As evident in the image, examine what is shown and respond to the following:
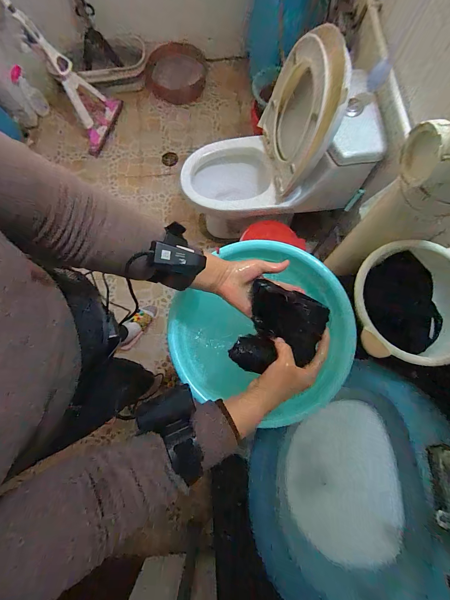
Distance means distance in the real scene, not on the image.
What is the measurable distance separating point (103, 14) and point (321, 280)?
5.606ft

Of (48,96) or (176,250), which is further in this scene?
(48,96)

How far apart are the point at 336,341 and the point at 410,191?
0.28 metres

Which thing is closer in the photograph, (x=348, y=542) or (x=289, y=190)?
(x=348, y=542)

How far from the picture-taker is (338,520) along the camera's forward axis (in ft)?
1.97

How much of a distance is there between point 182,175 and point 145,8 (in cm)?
92.7

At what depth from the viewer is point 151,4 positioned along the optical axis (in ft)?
4.30

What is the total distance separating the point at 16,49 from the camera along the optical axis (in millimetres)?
1315

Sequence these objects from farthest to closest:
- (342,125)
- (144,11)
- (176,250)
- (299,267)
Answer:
(144,11), (342,125), (299,267), (176,250)

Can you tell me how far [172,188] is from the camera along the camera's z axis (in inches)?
57.88

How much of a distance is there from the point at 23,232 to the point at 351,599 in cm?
81.7

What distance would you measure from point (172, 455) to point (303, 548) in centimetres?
51.3

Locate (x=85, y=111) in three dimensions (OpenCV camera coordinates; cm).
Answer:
(-70.9, -95.8, 140.8)

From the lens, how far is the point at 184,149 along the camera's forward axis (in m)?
1.49

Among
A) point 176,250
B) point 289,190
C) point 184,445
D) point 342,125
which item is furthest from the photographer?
point 289,190

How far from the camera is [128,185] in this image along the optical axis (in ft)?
4.79

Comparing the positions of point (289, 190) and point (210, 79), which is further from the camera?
point (210, 79)

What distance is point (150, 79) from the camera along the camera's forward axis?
1491mm

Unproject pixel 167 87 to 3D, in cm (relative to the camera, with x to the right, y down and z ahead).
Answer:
(-31.2, -115.5, 150.7)

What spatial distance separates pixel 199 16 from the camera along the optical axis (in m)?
1.36

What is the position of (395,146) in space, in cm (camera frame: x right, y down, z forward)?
(46.9, -42.1, 76.1)

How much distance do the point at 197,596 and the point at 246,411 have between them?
548 mm

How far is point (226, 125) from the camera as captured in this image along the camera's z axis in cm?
148.7
